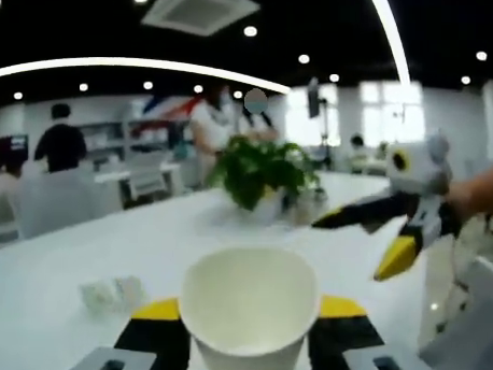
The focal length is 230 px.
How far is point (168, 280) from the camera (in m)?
0.478
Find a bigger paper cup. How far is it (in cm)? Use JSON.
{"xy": [250, 304], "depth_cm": 12.4}
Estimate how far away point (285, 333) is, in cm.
11.9
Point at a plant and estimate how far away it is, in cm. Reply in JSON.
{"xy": [252, 170], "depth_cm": 69.1}
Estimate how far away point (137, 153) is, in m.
4.977
